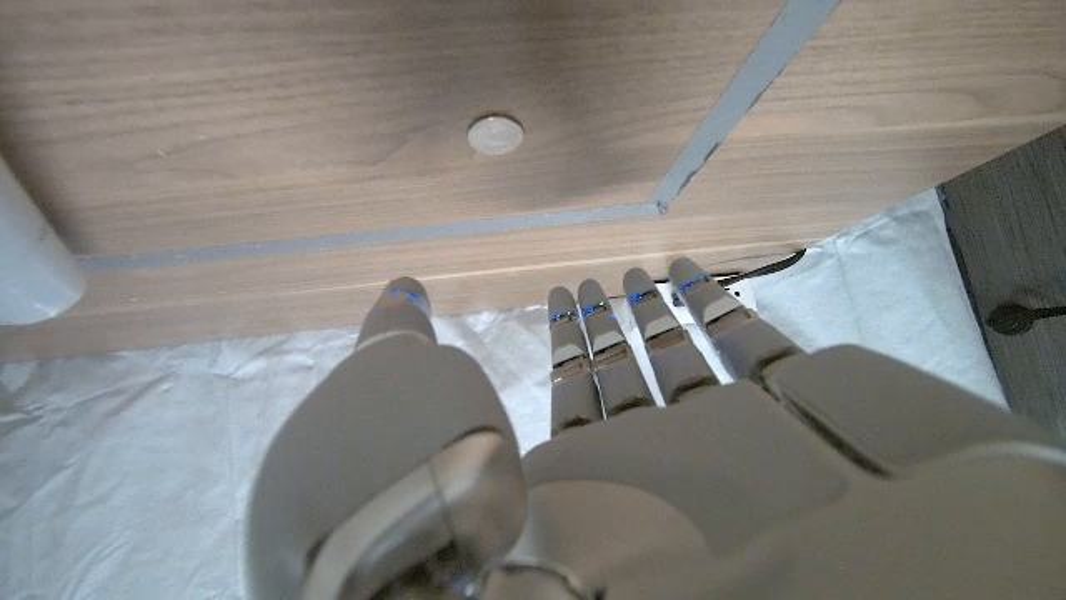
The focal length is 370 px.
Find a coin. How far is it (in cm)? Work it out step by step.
Location: (493, 135)
Endpoints: (467, 135), (523, 135)
Apparent size = 523 - 467 = 56 px
Real size: about 2.4 cm
Depth = focal length * real size / apparent size = 370 * 2.4 / 56 = 15.9 cm
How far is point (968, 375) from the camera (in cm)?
44.9
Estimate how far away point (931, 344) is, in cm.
46.0
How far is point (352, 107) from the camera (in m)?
0.136
